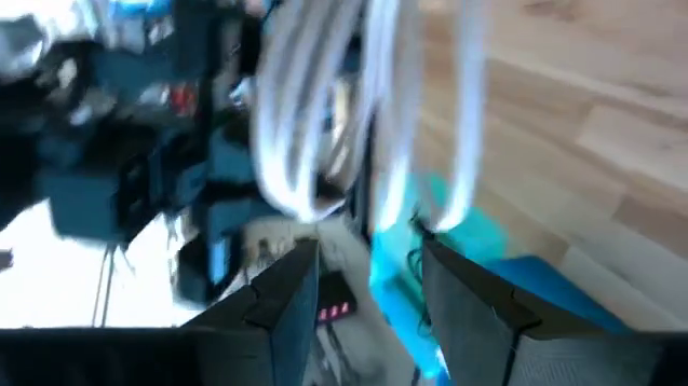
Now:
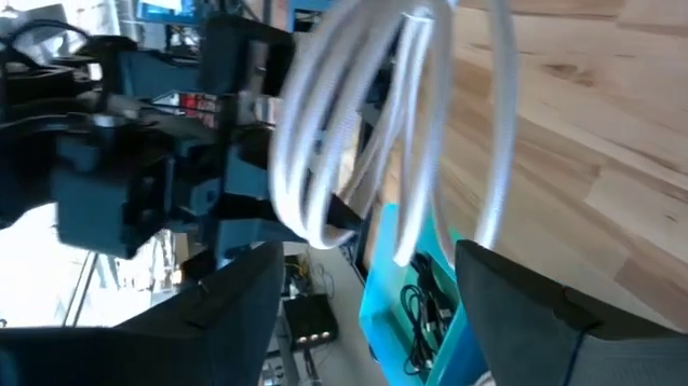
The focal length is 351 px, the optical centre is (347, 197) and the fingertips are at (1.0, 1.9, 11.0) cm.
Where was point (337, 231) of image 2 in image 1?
[328, 201]
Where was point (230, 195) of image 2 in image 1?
[216, 178]
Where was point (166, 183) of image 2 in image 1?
[152, 172]
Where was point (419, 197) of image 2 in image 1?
[402, 154]
